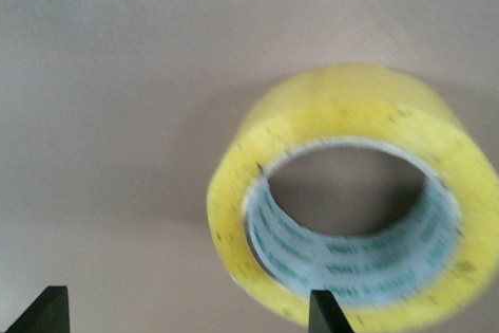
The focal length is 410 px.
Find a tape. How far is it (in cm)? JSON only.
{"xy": [398, 279], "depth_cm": 16.7}
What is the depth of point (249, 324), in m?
0.253
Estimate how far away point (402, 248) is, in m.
0.180
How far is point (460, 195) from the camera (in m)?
0.133
